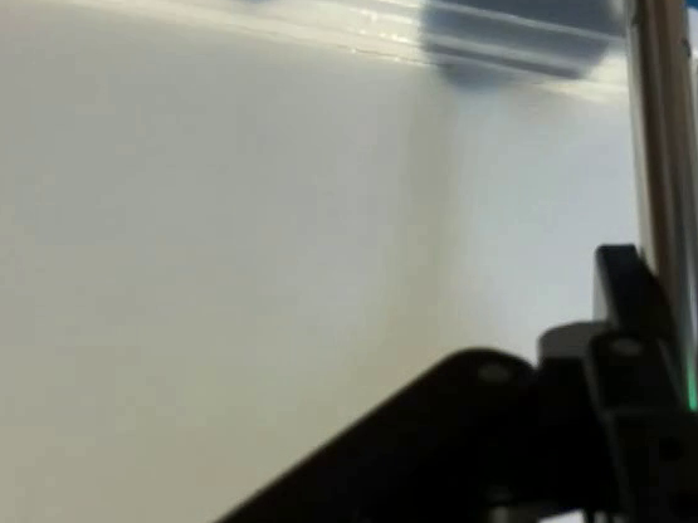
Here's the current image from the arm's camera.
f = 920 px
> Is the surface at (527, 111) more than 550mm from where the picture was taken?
No.
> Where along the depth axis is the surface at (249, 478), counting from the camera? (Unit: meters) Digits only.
0.24
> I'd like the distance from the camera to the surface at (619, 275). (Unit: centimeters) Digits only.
15
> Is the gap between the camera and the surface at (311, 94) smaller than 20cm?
No.
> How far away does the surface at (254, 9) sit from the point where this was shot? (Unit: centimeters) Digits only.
27
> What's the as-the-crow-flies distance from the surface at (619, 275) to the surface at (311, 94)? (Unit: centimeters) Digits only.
14
